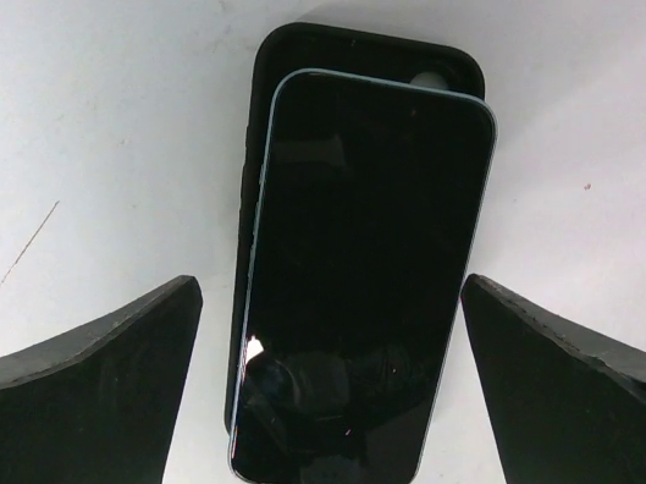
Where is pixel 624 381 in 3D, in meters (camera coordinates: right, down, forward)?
(0.044, 0.020, 0.070)

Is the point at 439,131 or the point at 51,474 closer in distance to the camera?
the point at 51,474

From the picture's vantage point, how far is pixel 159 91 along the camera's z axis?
0.160 meters

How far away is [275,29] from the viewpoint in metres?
0.156

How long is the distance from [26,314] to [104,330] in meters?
0.089

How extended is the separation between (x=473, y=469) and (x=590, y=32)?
18.4 cm

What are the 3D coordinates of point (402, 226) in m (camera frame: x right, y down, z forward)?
(0.026, -0.005, 0.162)

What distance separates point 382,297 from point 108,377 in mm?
96

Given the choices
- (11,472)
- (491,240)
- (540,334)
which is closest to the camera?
(11,472)

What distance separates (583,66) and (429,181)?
0.254 ft

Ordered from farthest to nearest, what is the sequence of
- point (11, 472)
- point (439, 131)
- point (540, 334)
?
point (439, 131) → point (540, 334) → point (11, 472)

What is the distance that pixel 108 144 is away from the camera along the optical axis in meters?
0.161

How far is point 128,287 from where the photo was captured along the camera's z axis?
173mm

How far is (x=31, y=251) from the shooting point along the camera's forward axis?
16.5 cm

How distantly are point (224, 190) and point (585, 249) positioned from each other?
0.144 meters

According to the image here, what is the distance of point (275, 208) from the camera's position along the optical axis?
6.14 inches

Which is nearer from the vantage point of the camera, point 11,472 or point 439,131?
point 11,472

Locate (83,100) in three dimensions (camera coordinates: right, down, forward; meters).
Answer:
(-0.077, -0.045, 0.157)

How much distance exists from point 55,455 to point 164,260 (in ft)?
0.325

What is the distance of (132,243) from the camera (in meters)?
0.169

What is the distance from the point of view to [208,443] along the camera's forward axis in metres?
0.194

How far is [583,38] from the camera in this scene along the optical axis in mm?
174

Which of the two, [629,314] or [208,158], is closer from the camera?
[208,158]
